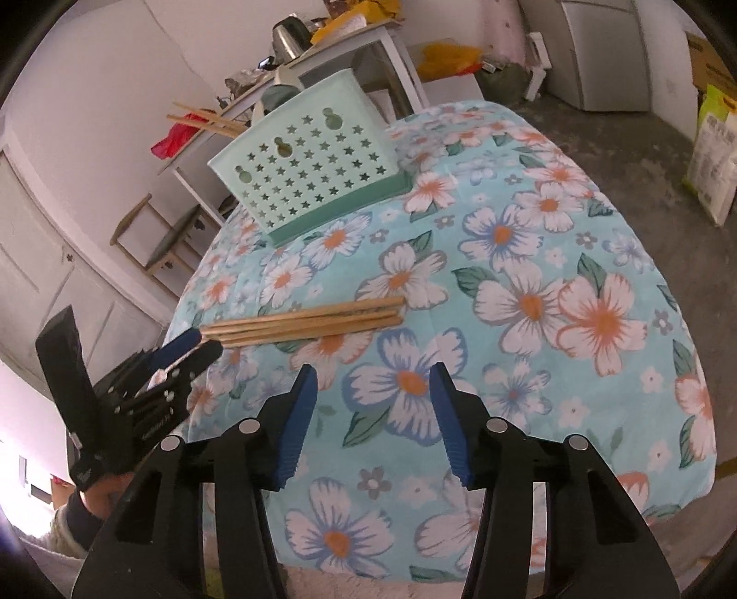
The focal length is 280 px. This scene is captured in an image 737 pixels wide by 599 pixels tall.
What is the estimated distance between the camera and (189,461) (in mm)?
61

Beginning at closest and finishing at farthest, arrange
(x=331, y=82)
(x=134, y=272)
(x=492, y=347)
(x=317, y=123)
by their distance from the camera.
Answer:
(x=492, y=347) < (x=331, y=82) < (x=317, y=123) < (x=134, y=272)

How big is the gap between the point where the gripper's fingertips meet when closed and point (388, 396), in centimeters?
3.5

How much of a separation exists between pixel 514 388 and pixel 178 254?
193.8 cm

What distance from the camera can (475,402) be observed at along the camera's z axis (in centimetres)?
8.6

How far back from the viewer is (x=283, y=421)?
81 millimetres

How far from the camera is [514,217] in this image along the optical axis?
20.1cm

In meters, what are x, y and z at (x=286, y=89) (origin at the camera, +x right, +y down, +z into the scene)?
(-0.084, -0.198, 0.197)

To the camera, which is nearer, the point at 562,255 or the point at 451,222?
the point at 562,255

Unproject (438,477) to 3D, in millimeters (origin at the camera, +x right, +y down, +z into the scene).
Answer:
(30, 86, 119)

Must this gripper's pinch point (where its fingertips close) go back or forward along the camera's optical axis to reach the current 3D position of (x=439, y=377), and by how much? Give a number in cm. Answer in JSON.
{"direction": "back", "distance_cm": 2.6}

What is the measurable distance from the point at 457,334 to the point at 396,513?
0.108m

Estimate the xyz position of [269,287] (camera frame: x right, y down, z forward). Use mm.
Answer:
(-109, -16, 273)

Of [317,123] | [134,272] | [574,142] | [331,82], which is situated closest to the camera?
[331,82]

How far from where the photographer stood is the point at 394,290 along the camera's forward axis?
0.201 metres

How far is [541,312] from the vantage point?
0.153 m

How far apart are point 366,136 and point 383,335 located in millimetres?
187

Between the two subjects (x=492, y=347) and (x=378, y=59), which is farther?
(x=378, y=59)

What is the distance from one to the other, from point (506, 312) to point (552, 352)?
39 mm

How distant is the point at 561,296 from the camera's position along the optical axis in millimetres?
153

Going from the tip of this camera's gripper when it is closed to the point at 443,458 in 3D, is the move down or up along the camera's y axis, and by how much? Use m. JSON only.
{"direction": "down", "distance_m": 0.041}

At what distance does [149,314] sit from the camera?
1.439m

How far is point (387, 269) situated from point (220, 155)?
225 millimetres

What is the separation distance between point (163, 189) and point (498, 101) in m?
2.237

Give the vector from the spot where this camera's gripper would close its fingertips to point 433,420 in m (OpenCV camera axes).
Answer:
(0.029, 0.026, 0.011)

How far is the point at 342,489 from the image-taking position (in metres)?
0.131

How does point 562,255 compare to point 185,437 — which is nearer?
point 562,255
